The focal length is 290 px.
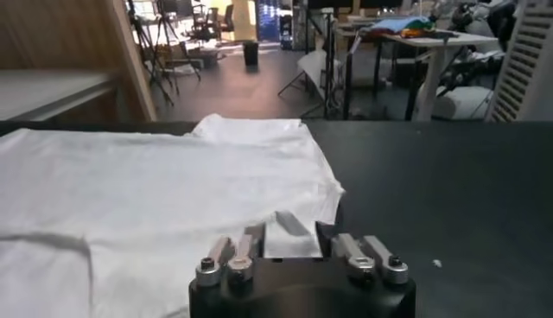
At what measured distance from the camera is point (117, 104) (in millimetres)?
1121

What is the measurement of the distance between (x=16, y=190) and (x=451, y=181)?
0.554m

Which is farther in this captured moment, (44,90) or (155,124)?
(44,90)

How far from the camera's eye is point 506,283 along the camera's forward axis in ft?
0.729

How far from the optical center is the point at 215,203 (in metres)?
0.326

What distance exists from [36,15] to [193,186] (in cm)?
138.9

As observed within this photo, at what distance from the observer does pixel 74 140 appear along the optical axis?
1.620 feet

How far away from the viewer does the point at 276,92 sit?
349.8cm

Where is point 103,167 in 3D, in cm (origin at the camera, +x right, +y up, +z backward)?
(-25.6, -0.5, -41.3)

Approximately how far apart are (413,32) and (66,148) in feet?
4.961

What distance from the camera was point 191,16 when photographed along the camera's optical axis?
5479 millimetres

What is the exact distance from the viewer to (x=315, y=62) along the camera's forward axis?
314.3 cm

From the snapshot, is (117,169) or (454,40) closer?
(117,169)

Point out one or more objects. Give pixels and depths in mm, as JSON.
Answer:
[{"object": "shirt", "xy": [156, 181], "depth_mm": 373}]

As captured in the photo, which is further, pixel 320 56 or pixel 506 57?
pixel 320 56

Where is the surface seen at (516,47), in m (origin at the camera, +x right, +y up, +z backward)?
(0.855, 0.418, -1.011)

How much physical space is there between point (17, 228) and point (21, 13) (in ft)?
4.516

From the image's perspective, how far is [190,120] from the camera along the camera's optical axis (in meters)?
2.848
